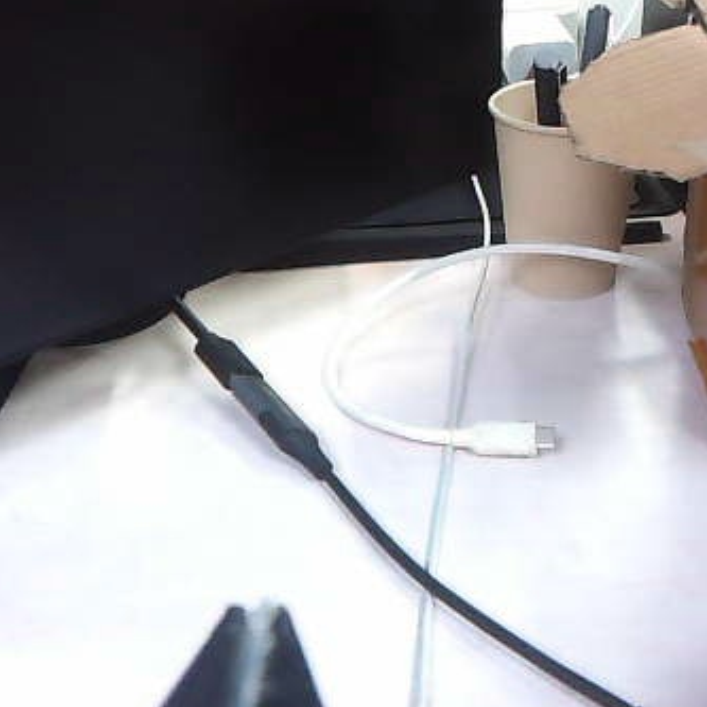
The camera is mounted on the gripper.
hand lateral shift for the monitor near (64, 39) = left: 0.094 m
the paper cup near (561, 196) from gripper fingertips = 0.379 m
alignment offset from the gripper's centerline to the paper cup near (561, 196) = right: 0.103 m, down: 0.117 m
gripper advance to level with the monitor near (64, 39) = 0.264 m
